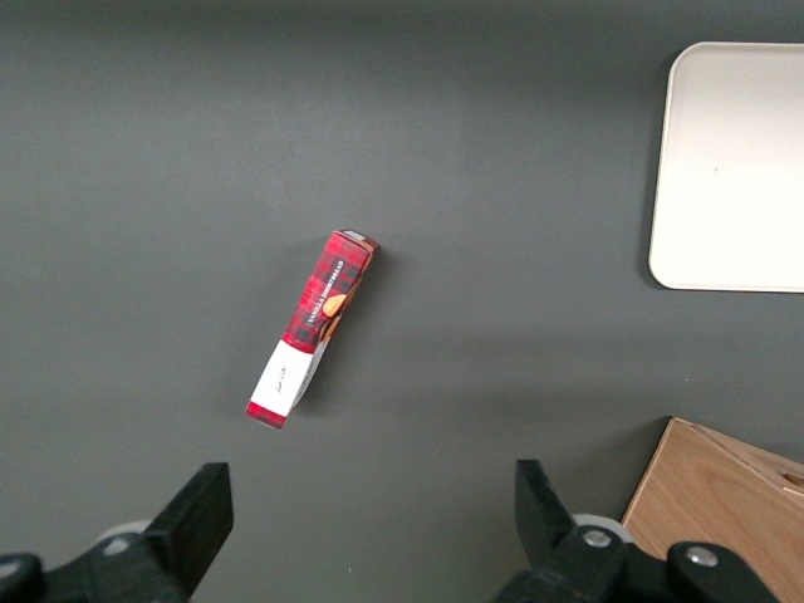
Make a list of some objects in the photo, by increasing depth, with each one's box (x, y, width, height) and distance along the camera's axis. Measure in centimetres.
- red and white box: [246, 230, 132, 200], 46.4 cm
- wooden block: [623, 418, 181, 185], 49.3 cm
- white tray: [649, 43, 155, 250], 54.7 cm

